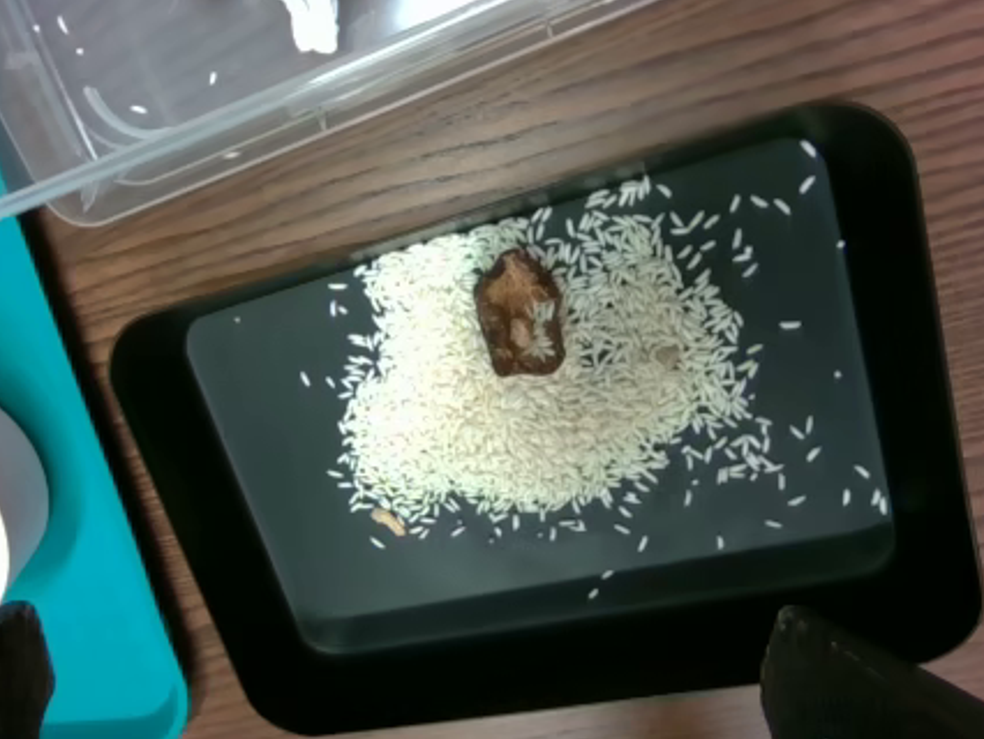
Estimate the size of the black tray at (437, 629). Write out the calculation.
Physical size ≈ 27.5 cm
Opposite edges: (162, 496), (946, 370)
Size in the image = √((946 - 162)² + (496 - 370)²) = 794 px
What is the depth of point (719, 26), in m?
0.240
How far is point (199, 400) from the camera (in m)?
0.318
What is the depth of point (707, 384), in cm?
27.1
